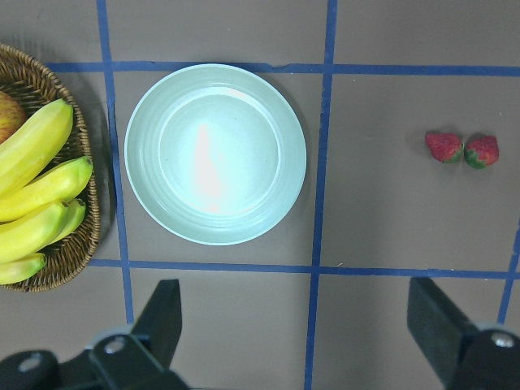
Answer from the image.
Is the tool tip left of the plate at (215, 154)? (Y/N)
N.
Is the tool tip left of the basket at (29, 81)? (Y/N)
N.
The plate: how far in front of the fingers, along the direction the hand points in cm?
27.8 cm.
